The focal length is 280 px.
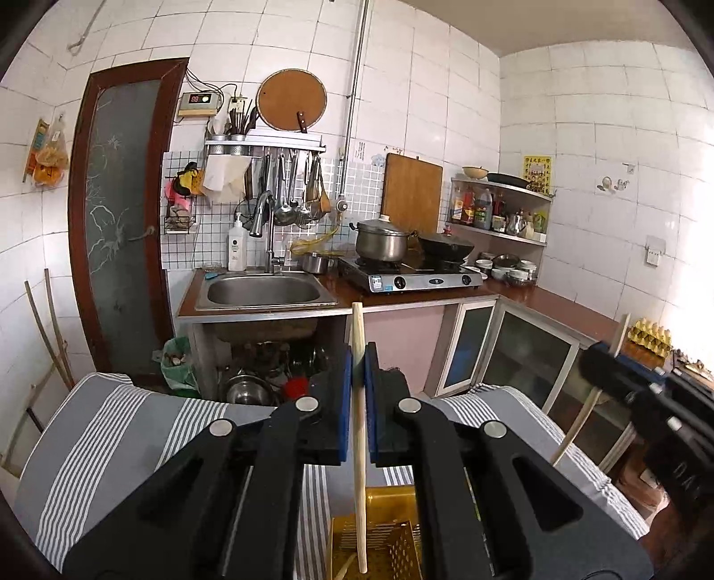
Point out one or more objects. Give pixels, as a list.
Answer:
- upright chopstick [359,469]

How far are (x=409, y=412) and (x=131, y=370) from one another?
1849 mm

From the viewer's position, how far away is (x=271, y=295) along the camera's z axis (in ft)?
3.529

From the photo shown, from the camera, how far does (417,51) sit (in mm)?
1315

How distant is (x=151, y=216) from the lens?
1.055 meters

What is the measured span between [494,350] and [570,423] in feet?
2.109

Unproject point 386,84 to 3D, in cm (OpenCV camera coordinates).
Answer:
(17.7, -119.4, 132.4)

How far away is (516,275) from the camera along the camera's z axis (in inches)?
60.61

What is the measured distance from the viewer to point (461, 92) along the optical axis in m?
1.545

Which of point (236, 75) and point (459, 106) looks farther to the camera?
point (459, 106)

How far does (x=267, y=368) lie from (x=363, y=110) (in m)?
1.503

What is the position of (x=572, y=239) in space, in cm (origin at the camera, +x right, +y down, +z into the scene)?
(141.4, -29.9, 137.7)

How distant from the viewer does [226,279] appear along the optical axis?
1.125 m

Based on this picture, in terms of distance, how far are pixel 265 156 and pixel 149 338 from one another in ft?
3.838

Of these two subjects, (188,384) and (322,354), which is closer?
(188,384)

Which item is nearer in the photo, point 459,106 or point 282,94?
point 282,94

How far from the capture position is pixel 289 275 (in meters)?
1.265

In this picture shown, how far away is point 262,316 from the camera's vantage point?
84.8 cm
